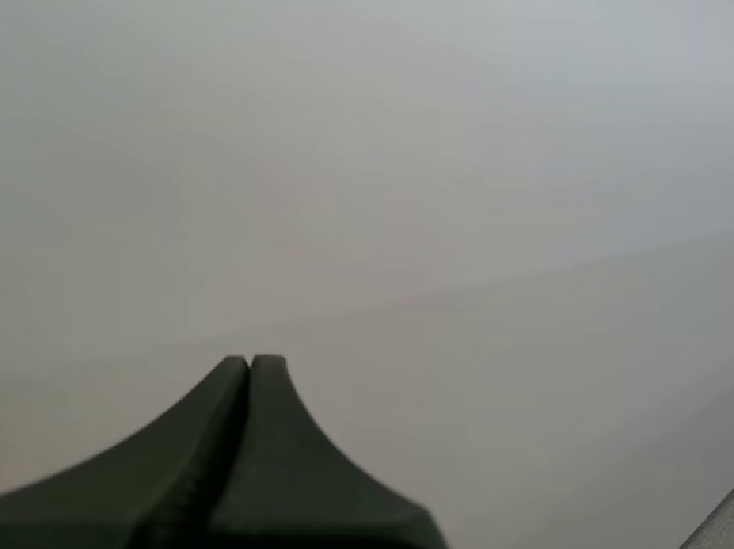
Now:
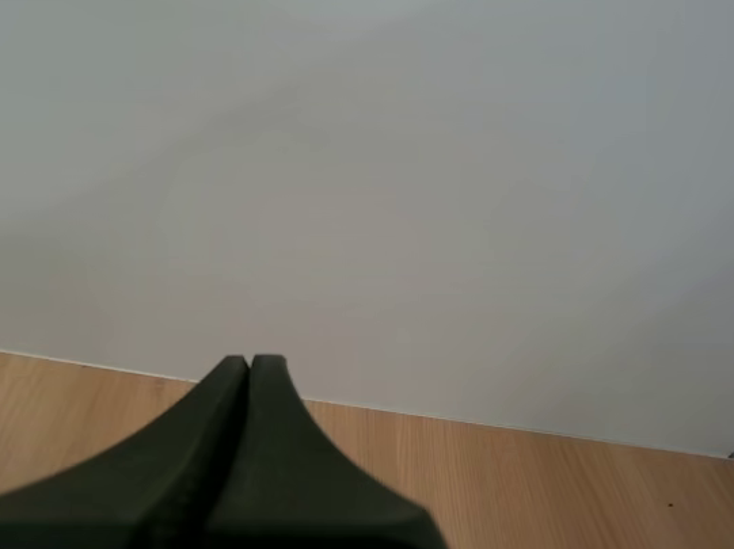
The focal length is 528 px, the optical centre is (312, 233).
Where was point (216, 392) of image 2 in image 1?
on the gripper
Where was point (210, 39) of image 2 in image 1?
[156, 302]
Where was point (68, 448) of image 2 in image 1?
out of view
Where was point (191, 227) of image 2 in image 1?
[98, 425]
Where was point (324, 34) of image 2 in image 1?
[238, 319]
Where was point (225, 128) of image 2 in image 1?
[149, 361]
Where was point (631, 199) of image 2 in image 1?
[441, 476]
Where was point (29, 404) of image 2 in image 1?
out of view
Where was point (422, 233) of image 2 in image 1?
hidden
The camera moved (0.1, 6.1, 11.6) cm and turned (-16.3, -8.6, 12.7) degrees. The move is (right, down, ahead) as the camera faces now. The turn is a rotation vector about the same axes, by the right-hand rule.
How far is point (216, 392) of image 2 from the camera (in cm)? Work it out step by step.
Same point in image 1: it moves with the camera, so can't triangulate
Depth ≈ 9.3 cm
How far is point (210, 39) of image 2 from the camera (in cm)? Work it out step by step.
Same point in image 1: (156, 302)
Lens distortion: small
Without the rotation = (156, 302) rotated by (16.3, 8.6, -12.7) degrees = (241, 175)
Disparity in y = 175 - 39 = 136 px
Pixels from centre = 175 - 233 = -58 px
Depth = (focal length · move down - pixels from centre · move ahead) / disparity = (528 · 6.1 - (-58) · 11.6) / 136 = (3220.8 - (-672.8)) / 136 = 3893.6 / 136 = 28.6 cm
